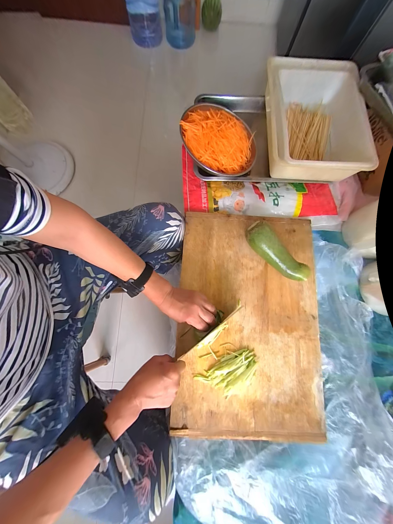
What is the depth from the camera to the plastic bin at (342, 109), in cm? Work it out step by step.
Edge pixels: (321, 59), (321, 182)
True span across the view: about 36.9 cm
Span in pixels = 182 - 59 = 123 px
Focal length: about 180 px
Distance = focal length * true span / span in pixels = 180 * 36.9 / 123 = 54.0 cm
